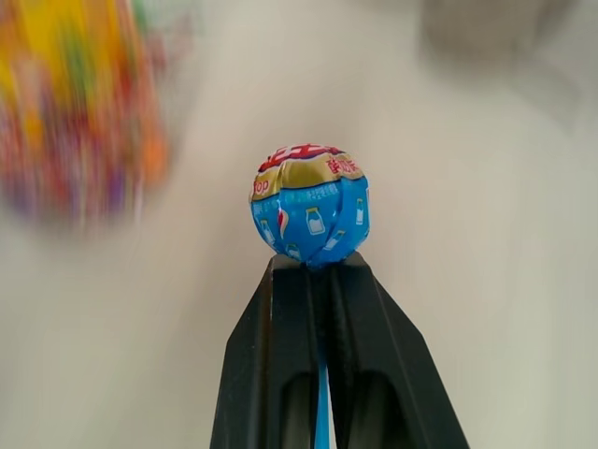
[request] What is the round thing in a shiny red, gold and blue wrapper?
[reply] It is a wrapped lollipop.
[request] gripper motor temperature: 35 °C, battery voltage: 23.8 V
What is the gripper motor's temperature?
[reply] The gripper motor's temperature is 35 °C.
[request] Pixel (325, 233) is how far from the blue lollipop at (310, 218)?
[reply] About 0.4 centimeters
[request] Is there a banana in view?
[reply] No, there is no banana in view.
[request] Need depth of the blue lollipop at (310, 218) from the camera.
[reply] About 7.5 centimeters
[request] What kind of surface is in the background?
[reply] A plain, pale surface
